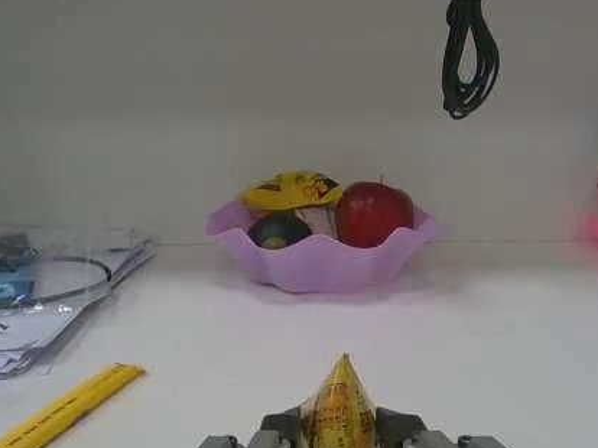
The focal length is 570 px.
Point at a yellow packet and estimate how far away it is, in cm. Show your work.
Pixel: (301, 188)
Endpoints: (242, 195), (340, 186)
Apparent span = √((340 - 242)² + (195 - 186)²) = 98 px
Real span ≈ 9.3 cm
Depth = focal length × real span / apparent span = 570 × 9.3 / 98 = 54.1 cm
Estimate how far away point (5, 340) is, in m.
0.373
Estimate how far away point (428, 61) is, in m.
0.595
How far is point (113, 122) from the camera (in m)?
0.602
